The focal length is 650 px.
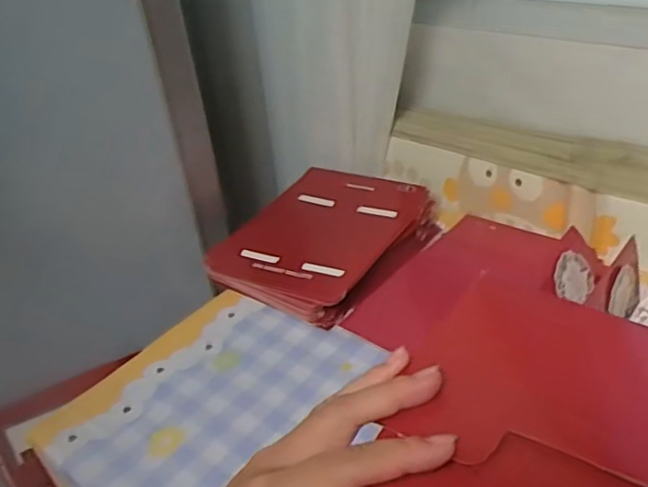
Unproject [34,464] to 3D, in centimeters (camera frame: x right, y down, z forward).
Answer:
(-37.7, 28.8, 85.1)

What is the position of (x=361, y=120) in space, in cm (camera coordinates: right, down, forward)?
(5.2, -17.2, 91.5)

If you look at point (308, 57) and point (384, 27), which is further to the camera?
point (308, 57)

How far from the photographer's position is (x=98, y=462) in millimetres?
609

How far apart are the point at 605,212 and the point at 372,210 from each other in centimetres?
28.1

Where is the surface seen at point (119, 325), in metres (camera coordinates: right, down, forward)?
(-0.372, 0.150, 1.190)

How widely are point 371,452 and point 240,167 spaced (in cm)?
94.8

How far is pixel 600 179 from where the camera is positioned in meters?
0.77

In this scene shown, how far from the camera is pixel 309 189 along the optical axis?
2.993 feet

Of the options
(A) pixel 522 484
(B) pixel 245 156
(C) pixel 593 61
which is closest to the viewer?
(A) pixel 522 484

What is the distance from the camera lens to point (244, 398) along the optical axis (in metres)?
0.68

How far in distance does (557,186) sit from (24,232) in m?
0.66

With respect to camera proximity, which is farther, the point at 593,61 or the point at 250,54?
the point at 250,54

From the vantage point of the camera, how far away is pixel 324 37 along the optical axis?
2.938 ft

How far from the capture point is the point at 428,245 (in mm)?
843

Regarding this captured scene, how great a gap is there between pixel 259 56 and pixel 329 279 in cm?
40.9

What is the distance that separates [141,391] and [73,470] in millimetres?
99

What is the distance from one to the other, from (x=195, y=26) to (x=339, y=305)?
50.7 cm

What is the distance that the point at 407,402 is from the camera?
11.97 inches

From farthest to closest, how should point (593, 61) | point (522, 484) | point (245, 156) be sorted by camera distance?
point (245, 156), point (593, 61), point (522, 484)

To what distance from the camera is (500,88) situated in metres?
0.85

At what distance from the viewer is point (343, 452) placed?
28.0cm

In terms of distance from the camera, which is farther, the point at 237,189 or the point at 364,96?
the point at 237,189
